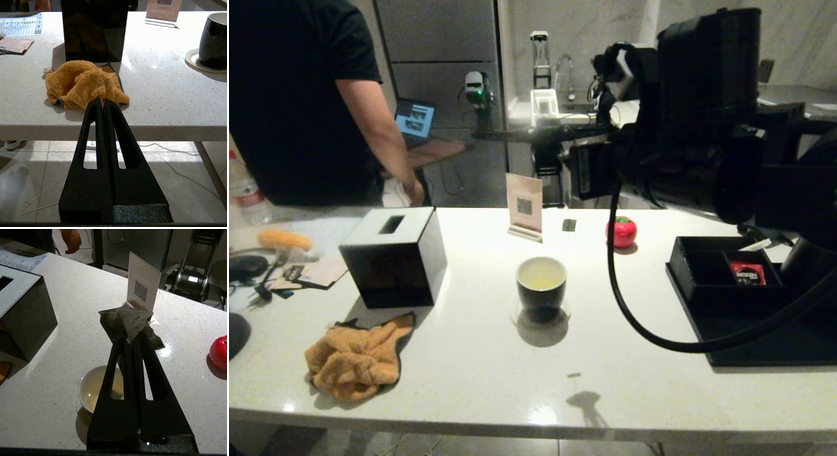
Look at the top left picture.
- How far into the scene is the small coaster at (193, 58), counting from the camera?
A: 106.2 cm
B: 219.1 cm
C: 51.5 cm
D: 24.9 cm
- C
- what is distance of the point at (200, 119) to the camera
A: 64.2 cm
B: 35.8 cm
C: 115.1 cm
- B
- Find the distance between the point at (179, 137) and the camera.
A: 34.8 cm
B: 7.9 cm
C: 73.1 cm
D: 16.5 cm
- A
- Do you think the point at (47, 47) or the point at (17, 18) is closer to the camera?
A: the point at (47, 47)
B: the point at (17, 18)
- A
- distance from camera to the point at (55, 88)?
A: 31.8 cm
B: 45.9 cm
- A
